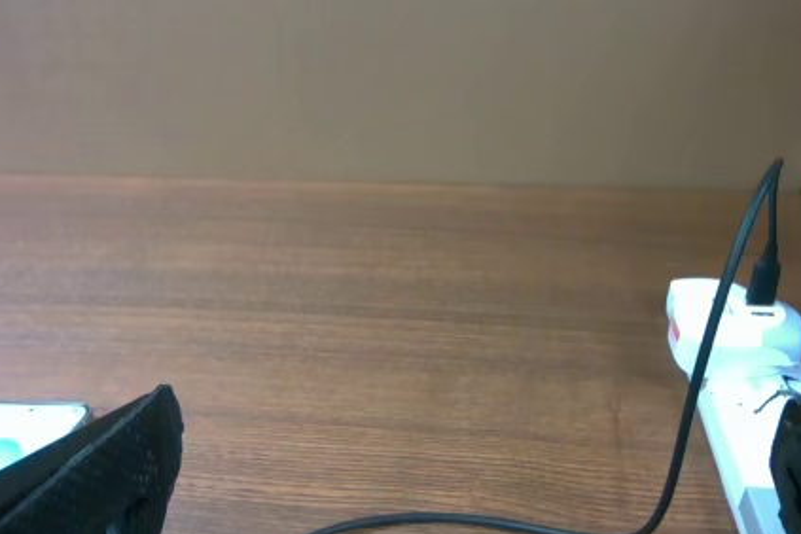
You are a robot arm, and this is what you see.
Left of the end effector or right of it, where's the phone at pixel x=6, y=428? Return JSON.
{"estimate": "left"}
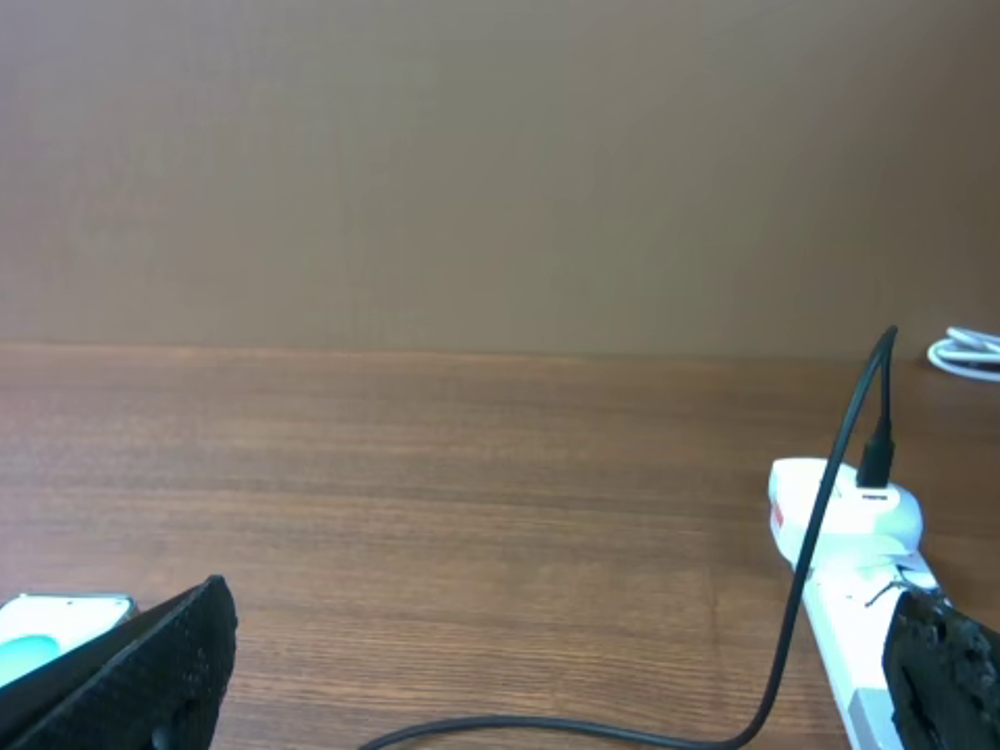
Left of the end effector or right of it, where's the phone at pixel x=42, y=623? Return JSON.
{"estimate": "left"}
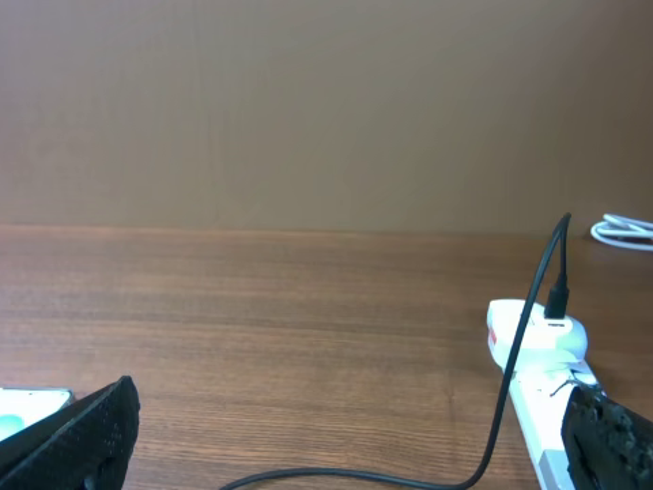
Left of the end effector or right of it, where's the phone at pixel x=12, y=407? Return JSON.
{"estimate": "left"}
